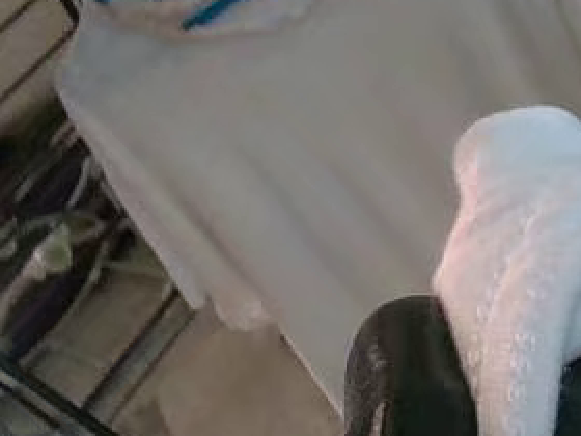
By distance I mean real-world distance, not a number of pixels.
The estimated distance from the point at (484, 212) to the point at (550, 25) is 59.9 centimetres.
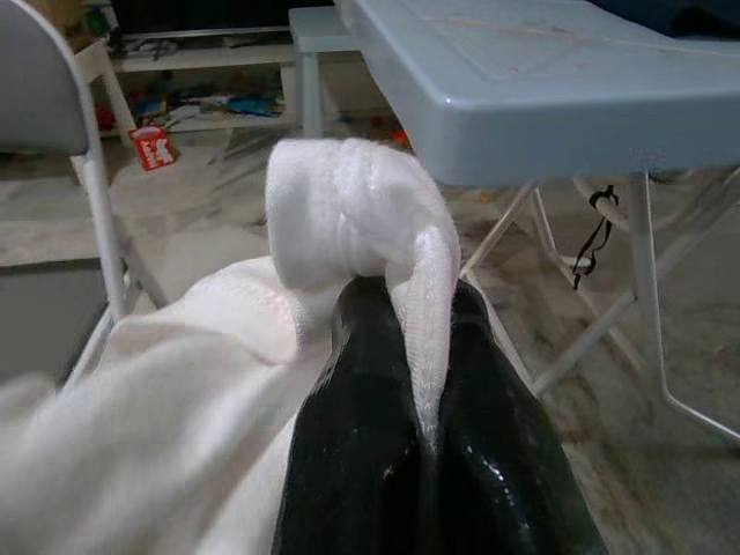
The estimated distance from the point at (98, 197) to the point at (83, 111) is 9.5 centimetres.
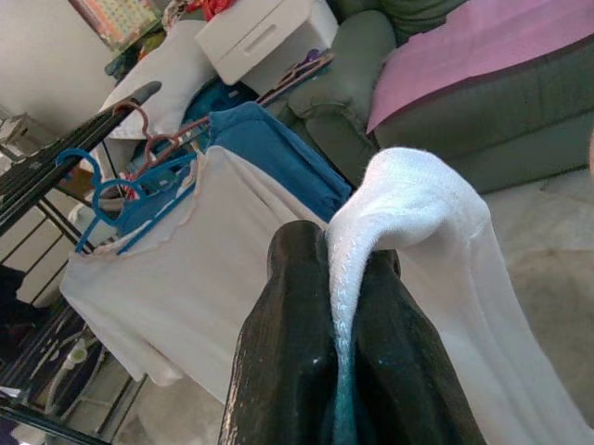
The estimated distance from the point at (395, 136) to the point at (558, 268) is 49.9 centimetres.
